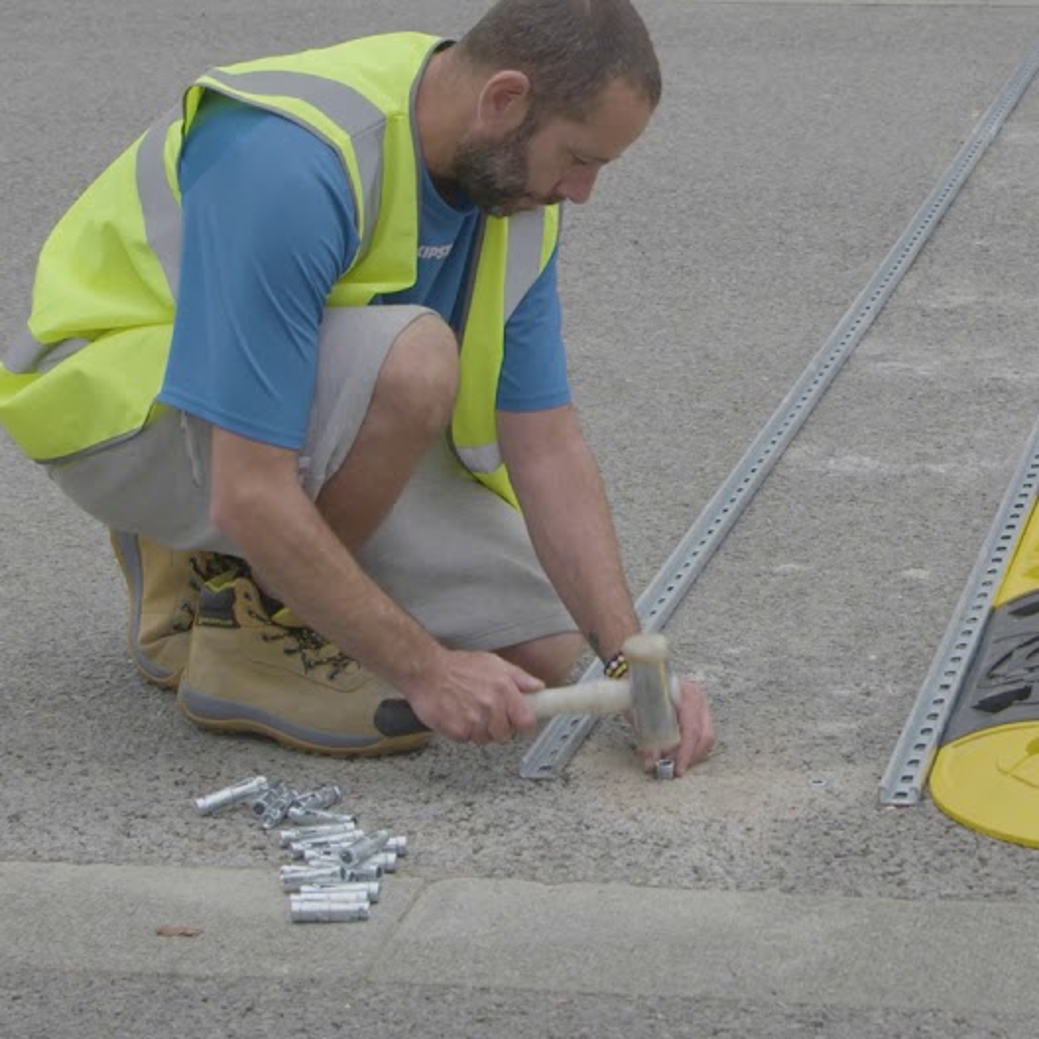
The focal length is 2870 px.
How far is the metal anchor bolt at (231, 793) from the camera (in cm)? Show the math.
Endpoints: (195, 810), (269, 782)
Real size ≈ 9.6 cm
Size in the image = sqrt((269 - 195)^2 + (810 - 782)^2) = 79 px
Distance from the camera = focal length * real size / size in the image = 2870 * 9.6 / 79 = 348.8 cm
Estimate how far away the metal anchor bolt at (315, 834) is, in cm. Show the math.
Endpoints: (278, 841), (360, 827)
Real size ≈ 9.6 cm
Size in the image = sqrt((360 - 278)^2 + (841 - 827)^2) = 83 px
Distance from the camera = focal length * real size / size in the image = 2870 * 9.6 / 83 = 332.0 cm
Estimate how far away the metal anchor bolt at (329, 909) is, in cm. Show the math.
Endpoints: (288, 907), (370, 907)
Real size ≈ 9.0 cm
Size in the image = 370 - 288 = 82 px
Distance from the camera = focal length * real size / size in the image = 2870 * 9.0 / 82 = 315.0 cm
